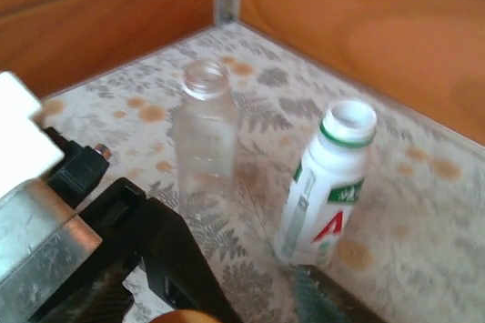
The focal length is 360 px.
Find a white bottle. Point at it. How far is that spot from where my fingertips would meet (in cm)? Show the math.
Where the fingertips would meet: at (209, 283), depth ≈ 9.6 cm
White bottle: at (329, 176), depth ≈ 27.7 cm
Ahead = object depth − fingertip depth = 27.7 − 9.6 = 18.1 cm
Right of the fingertips ≈ 9.8 cm
Down from the fingertips ≈ -2.4 cm
Straight-line distance = √(ahead² + right² + down²) = √(18.1² + 9.8² + (-2.4)²) = 20.7 cm
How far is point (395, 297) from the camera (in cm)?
36.6
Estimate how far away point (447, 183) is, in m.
0.465
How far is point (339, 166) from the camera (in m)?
0.270
